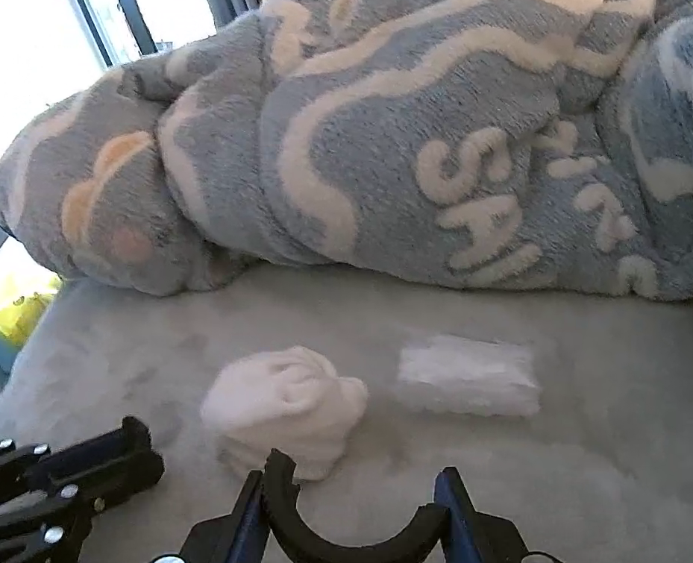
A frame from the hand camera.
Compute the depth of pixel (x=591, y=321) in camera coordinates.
The range from the camera to pixel (x=591, y=321) is 0.21 m.
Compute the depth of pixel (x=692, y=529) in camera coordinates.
The range from the camera to pixel (x=692, y=529) is 0.12 m.
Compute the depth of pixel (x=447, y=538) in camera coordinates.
The range from the camera to pixel (x=447, y=538) is 0.09 m.
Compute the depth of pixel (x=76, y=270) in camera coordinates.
The range from the camera to pixel (x=76, y=270) is 0.27 m.
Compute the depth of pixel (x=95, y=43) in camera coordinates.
The range from the camera to pixel (x=95, y=43) is 1.80 m.
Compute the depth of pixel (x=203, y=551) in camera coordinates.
The range from the camera to pixel (x=203, y=551) is 0.08 m.
